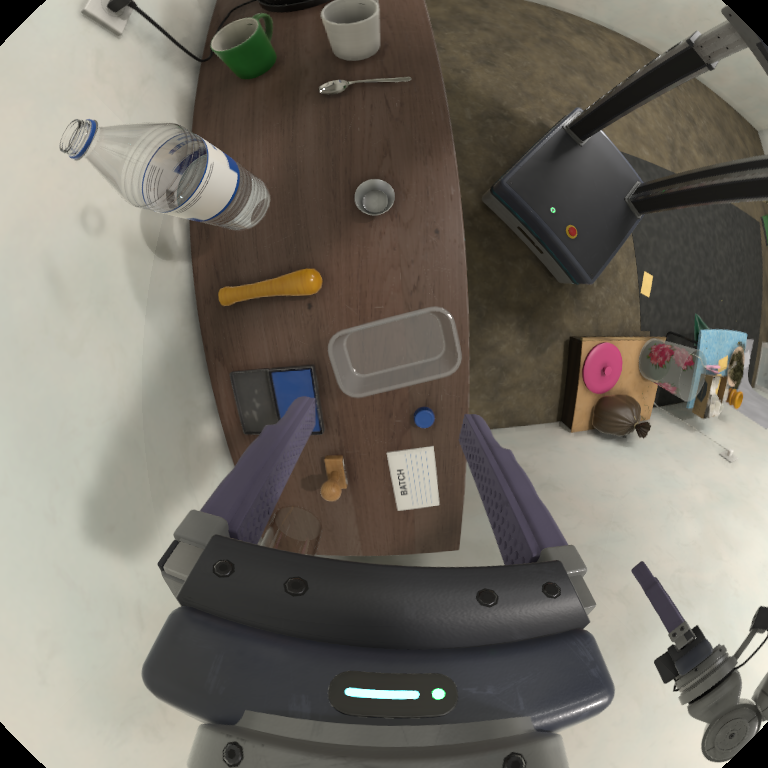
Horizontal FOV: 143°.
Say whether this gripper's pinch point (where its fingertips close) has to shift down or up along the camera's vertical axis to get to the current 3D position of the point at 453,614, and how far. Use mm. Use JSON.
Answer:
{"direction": "down", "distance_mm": 23}

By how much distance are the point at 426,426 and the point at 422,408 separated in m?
0.028

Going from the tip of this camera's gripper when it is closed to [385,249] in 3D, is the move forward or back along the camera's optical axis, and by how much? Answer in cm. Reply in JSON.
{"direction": "forward", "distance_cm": 22.7}

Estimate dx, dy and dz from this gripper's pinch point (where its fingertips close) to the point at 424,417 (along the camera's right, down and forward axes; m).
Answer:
(0.058, 0.030, 0.289)

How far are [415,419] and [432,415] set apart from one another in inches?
1.03

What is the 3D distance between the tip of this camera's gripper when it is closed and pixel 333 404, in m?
0.311

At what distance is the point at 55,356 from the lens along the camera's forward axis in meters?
0.170

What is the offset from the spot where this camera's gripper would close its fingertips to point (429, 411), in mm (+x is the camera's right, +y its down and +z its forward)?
(65, 21, 287)

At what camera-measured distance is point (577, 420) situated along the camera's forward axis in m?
1.176

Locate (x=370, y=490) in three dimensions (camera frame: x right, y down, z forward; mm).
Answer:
(-24, 186, 517)

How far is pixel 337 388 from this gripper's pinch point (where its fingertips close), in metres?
0.301

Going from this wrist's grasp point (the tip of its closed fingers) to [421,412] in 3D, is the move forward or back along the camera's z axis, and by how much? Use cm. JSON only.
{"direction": "forward", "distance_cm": 28.7}

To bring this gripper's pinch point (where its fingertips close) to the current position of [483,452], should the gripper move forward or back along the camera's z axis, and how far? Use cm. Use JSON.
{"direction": "back", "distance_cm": 4.1}

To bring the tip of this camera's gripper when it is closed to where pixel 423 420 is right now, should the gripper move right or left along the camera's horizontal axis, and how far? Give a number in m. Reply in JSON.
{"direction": "right", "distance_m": 0.057}

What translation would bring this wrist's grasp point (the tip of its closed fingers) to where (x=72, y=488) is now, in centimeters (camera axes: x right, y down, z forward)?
(-30.4, 8.1, 0.8)

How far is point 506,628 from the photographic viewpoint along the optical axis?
41mm

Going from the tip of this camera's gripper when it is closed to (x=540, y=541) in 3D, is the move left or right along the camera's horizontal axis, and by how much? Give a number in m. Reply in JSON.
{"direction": "right", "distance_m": 0.043}

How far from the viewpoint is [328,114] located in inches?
12.83

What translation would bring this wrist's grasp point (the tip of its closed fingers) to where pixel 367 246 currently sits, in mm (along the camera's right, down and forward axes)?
(-25, -208, 226)

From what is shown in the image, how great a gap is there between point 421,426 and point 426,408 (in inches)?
1.12
